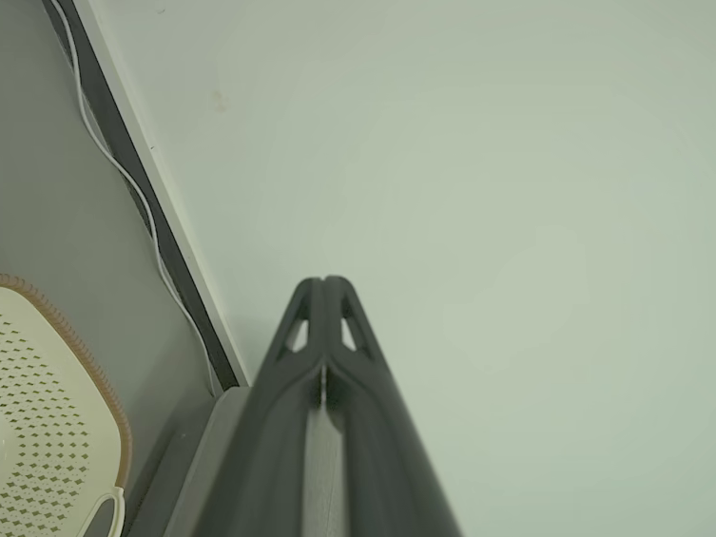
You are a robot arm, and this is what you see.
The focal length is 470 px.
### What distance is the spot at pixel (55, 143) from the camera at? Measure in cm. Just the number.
52

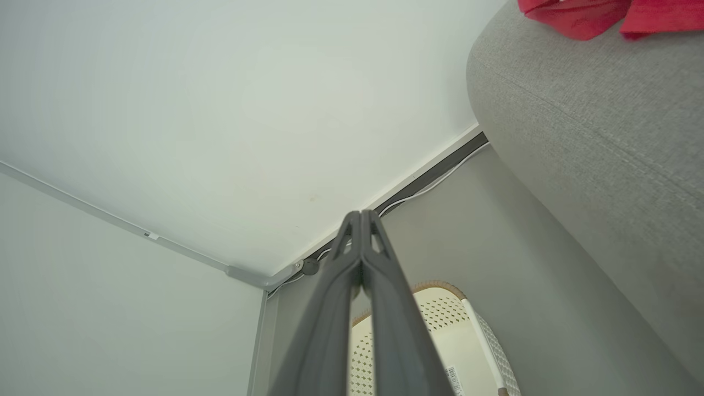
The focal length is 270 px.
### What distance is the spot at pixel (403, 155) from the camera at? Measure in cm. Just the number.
64

